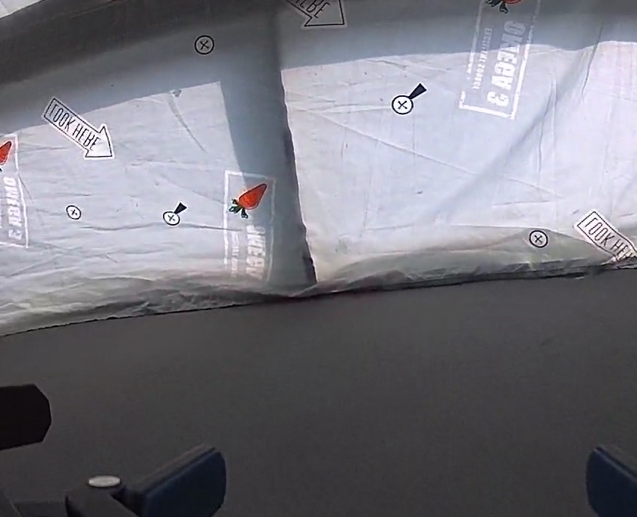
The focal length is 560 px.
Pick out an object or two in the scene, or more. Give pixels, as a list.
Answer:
- covered window (475, 126)

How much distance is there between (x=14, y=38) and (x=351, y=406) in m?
0.788

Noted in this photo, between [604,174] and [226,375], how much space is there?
2.040 ft

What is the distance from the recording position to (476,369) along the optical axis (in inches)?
25.40

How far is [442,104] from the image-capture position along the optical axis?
2.474 feet

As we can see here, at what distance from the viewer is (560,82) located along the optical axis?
0.716m

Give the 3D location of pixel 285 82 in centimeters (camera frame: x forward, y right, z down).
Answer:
(77.2, -5.1, -25.0)

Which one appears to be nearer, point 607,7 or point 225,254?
point 607,7

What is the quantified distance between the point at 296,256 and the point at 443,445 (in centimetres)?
43.4

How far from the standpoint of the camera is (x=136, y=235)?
3.012 feet

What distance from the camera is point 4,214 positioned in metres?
0.921

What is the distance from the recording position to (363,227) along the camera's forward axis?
85.7 centimetres

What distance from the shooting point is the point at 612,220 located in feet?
2.627

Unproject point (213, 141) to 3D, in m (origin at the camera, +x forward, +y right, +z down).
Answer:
(0.824, -0.159, -0.176)

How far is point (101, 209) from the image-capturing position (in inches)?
35.55

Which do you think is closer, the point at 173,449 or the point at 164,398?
the point at 173,449

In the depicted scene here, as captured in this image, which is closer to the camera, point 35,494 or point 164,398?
point 35,494

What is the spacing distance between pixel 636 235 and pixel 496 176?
25.7 cm
